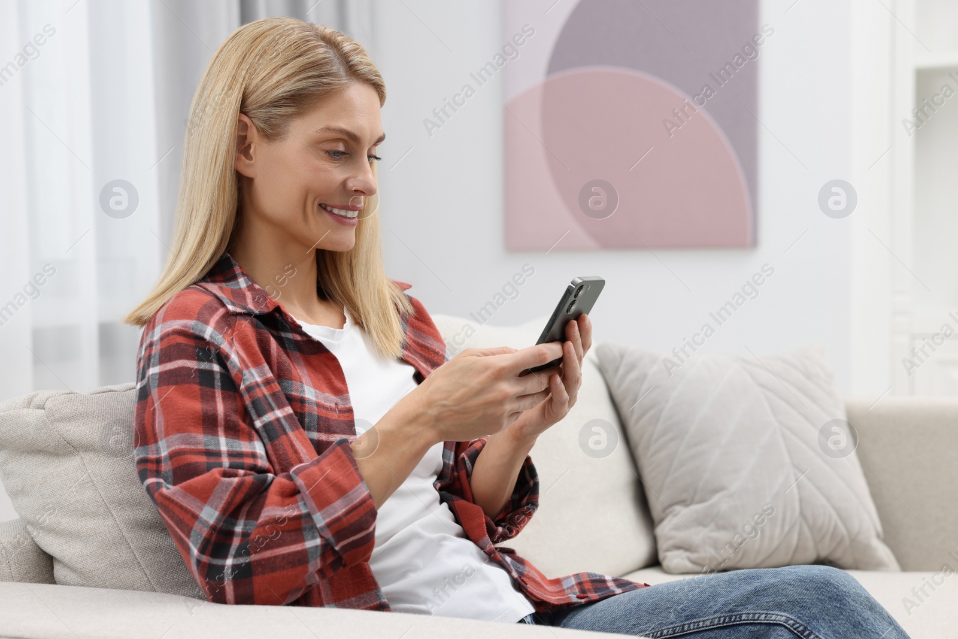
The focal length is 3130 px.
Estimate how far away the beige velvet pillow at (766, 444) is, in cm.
390.9
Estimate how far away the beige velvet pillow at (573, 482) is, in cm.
386.0
